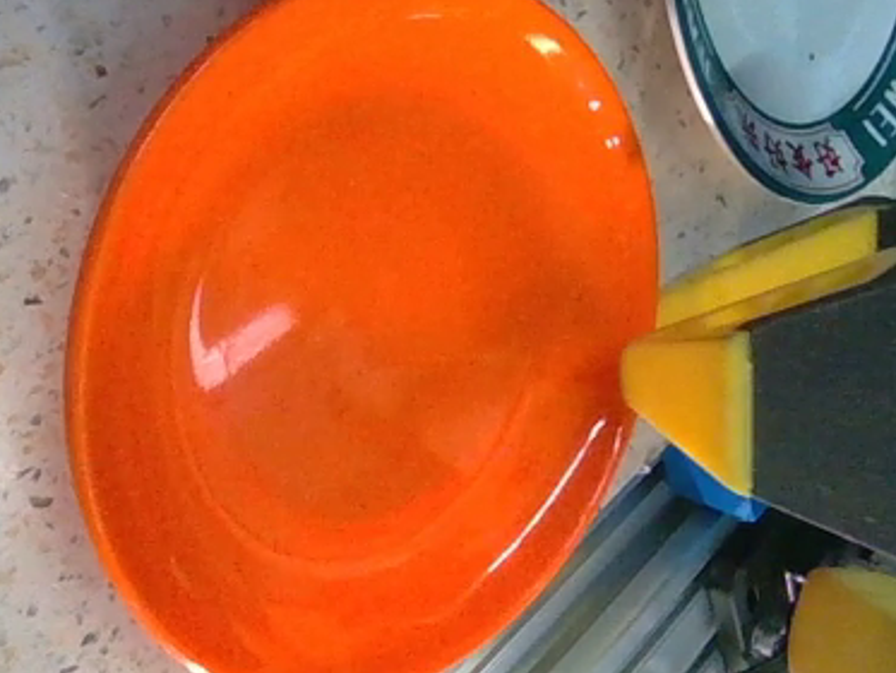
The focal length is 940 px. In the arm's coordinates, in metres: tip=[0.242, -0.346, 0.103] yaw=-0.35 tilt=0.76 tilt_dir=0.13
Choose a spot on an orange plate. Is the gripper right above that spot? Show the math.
Orange plate: at (371, 272)
Going straight down, the gripper lands at: (91, 435)
Error right in the image ≈ 0.068 m
Error up in the image ≈ 0.018 m
Image right, in the arm's axes = (cos(yaw), sin(yaw)) = (cos(-0.35), sin(-0.35)) = (0.939, -0.343)
Image up, in the arm's axes = (-sin(yaw), cos(yaw)) = (0.343, 0.939)
Move = error right × image right + error up × image up = 0.068 × (0.939, -0.343) + 0.018 × (0.343, 0.939) = (0.070, -0.006) m
Target = tip + move = (0.242, -0.346) + (0.070, -0.006) = (0.312, -0.352) m
Length of the move = √(0.070² + (-0.006)²) = 0.070 m
Lined up (within 0.02 m)? 0.070 ≥ 0.02, so no
